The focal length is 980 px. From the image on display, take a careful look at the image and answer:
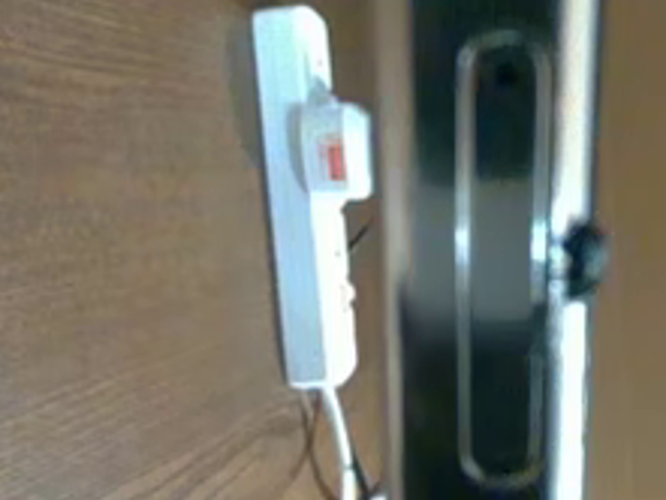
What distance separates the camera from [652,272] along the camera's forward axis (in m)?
0.877

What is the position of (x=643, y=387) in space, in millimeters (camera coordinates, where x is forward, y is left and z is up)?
(889, -292, -130)

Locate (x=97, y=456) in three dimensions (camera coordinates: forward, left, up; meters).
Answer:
(0.361, 0.080, -0.072)

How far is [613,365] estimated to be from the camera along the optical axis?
0.896 m

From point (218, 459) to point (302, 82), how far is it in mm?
201

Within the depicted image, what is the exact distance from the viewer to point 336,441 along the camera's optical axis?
1.989 feet

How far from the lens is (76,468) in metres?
0.346

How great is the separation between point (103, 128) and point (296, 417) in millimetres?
227

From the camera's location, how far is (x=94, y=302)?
367 millimetres

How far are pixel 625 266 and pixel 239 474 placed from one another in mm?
528

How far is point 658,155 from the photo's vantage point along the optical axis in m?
0.868

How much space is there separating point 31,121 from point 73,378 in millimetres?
86

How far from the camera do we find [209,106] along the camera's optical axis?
0.475m

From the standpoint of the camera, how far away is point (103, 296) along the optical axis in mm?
371

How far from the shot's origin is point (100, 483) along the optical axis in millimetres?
359

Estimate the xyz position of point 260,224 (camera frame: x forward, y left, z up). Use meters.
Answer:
(0.525, 0.035, 0.013)
